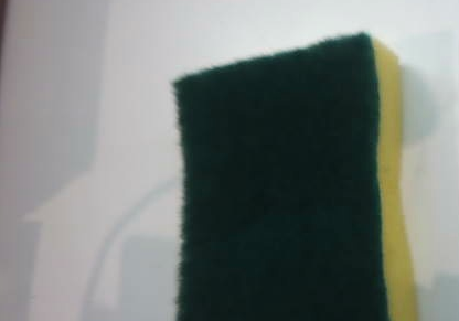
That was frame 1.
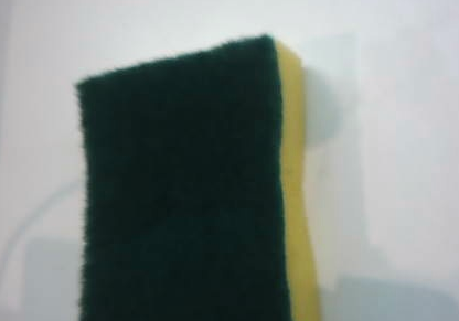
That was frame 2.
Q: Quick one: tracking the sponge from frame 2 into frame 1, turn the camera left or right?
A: Right
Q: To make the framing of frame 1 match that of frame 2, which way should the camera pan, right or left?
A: Right
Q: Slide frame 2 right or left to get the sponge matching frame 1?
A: Right
